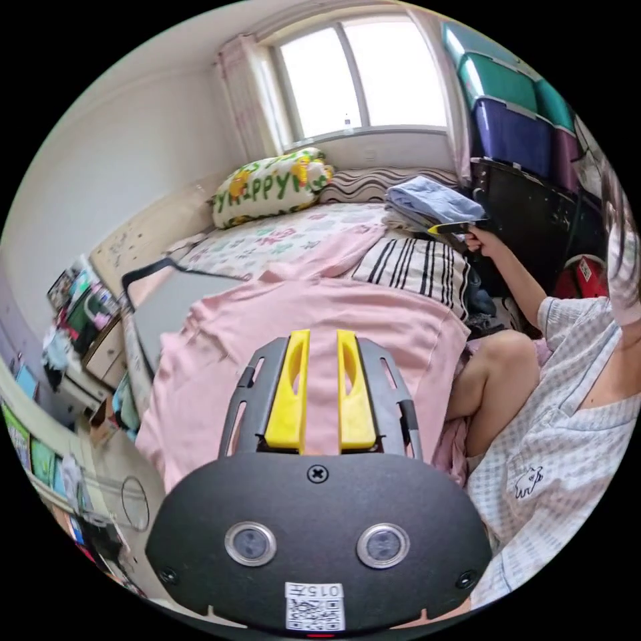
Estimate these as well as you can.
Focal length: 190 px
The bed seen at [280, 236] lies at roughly 92.7 cm from the camera.
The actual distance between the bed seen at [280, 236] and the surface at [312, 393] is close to 87.9 cm.
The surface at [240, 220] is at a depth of 141.4 cm.
